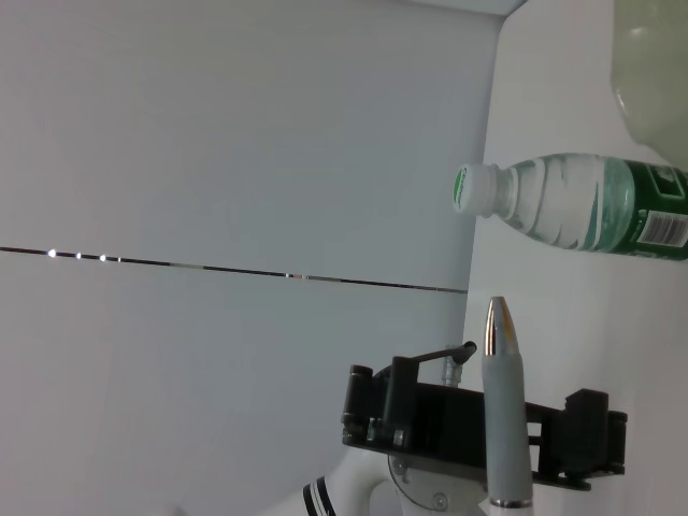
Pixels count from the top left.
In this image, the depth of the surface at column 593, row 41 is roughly 61cm.
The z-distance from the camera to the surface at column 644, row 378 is 49cm.
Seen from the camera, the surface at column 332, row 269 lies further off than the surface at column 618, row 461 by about 47cm.
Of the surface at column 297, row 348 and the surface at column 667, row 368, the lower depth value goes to the surface at column 667, row 368.
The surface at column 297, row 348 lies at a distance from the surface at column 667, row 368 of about 49cm.
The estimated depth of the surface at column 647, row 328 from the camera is 49cm.
